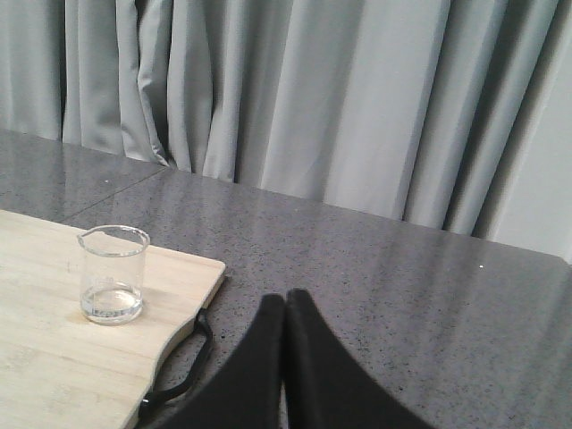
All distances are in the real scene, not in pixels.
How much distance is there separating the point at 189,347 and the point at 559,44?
2.054 ft

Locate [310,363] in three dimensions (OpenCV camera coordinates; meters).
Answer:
(0.004, 0.029, 0.080)

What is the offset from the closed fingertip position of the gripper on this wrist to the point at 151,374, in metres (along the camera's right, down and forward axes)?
(-0.090, 0.079, 0.170)

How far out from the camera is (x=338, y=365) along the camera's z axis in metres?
0.079

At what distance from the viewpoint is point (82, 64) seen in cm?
73.4

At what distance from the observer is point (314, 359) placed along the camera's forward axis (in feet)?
0.265

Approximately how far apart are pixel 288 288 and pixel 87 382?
224 millimetres

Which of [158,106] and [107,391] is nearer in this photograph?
[107,391]

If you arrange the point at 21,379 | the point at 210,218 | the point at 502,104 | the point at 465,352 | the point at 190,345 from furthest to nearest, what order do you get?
the point at 502,104, the point at 210,218, the point at 465,352, the point at 190,345, the point at 21,379

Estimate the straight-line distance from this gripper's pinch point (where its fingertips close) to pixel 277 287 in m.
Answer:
0.343

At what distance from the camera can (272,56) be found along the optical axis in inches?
28.16

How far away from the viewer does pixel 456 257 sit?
24.42 inches

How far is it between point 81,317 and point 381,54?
1.798 ft

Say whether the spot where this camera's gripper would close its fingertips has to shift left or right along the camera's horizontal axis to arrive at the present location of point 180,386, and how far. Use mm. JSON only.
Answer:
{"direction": "left", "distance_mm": 72}

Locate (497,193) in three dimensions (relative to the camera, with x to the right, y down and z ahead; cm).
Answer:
(33.2, -1.8, 70.3)

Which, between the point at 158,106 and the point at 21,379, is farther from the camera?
the point at 158,106

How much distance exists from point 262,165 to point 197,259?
35.2 centimetres

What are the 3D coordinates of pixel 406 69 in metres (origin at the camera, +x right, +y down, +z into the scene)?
(0.174, -0.202, 0.656)

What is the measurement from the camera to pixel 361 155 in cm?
72.2

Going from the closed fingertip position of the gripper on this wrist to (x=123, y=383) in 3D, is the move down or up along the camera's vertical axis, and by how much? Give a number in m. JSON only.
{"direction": "down", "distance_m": 0.080}

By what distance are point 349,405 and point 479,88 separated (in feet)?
2.242

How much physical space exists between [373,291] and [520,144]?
36.8cm

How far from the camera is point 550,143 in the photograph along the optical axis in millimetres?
646

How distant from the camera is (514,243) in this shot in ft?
2.323

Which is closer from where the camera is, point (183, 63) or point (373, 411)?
point (373, 411)

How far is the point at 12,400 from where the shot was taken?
0.815 feet

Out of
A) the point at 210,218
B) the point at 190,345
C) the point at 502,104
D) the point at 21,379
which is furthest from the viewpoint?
the point at 502,104
